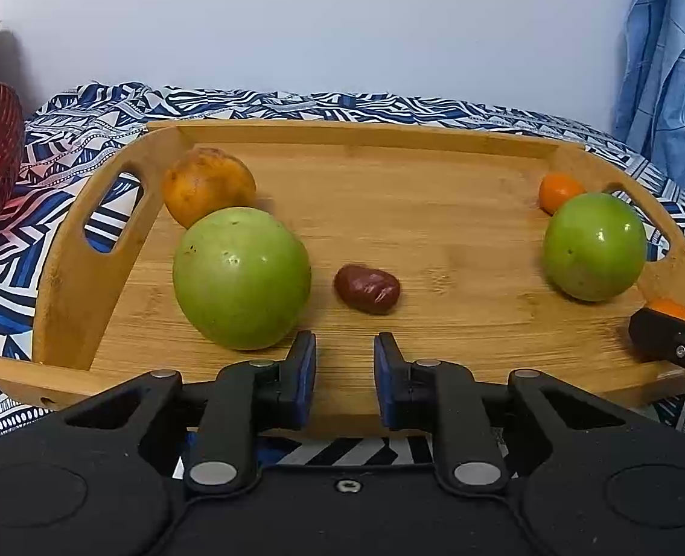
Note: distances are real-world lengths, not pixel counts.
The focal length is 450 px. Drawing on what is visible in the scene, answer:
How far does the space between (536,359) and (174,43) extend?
22.29 inches

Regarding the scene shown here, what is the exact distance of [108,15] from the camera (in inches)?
18.52

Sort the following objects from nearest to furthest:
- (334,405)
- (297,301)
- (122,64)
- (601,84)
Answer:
(334,405) < (297,301) < (122,64) < (601,84)

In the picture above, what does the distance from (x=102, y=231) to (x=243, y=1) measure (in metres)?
0.388

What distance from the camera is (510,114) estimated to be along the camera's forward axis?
0.534 meters

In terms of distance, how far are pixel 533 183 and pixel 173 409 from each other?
31.8 centimetres

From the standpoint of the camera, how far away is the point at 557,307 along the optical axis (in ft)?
0.735

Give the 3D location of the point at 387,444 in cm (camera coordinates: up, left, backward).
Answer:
(-6.8, -1.8, -17.4)

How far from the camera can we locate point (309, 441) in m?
0.173

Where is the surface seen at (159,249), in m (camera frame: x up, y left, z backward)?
(0.014, 0.104, -0.240)

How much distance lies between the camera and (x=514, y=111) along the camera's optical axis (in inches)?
21.46

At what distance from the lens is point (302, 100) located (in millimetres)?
503

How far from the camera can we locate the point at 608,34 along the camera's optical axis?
1.708ft

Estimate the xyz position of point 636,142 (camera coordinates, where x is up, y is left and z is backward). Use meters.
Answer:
(0.204, -0.469, -0.580)

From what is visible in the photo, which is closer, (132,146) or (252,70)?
(132,146)

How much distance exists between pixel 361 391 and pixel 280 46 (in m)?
0.511

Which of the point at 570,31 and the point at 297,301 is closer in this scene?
the point at 297,301

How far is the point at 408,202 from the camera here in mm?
290

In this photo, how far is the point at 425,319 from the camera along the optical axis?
0.704 feet

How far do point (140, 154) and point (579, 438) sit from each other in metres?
0.297

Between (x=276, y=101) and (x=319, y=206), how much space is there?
266 mm

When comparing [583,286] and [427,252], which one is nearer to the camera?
[583,286]

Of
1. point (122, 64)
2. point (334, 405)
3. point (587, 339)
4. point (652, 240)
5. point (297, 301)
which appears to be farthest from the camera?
point (122, 64)
